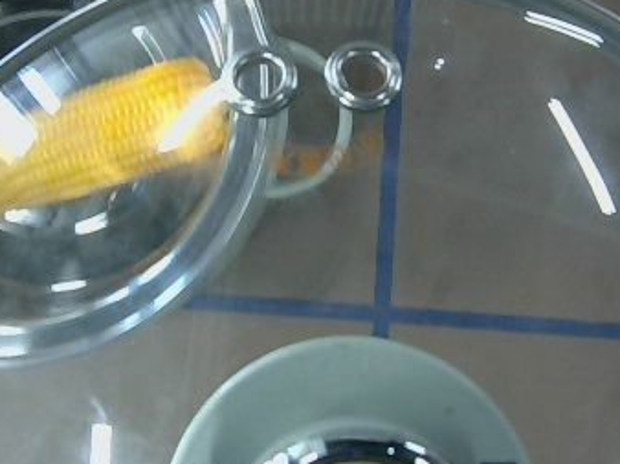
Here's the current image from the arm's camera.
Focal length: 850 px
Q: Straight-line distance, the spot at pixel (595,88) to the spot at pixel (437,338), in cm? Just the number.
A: 28.5
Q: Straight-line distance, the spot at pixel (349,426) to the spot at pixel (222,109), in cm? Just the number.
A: 10.6
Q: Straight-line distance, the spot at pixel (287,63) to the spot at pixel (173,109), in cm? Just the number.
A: 3.2
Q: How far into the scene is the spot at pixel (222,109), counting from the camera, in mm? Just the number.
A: 222
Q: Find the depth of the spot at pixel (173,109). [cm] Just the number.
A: 21.9
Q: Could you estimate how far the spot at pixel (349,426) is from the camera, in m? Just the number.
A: 0.144
